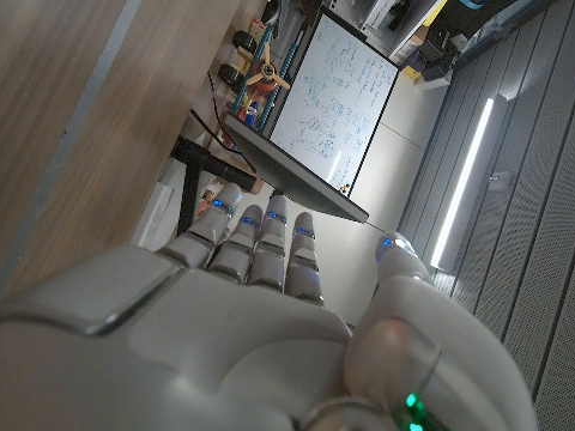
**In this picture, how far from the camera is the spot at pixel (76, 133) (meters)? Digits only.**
0.273

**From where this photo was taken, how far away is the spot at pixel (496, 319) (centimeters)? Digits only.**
129.0

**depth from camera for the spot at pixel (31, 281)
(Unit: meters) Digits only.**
0.302

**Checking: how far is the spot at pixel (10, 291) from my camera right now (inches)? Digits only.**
10.9

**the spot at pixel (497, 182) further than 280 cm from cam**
No.

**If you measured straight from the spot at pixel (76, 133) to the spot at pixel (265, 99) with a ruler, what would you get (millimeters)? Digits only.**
627

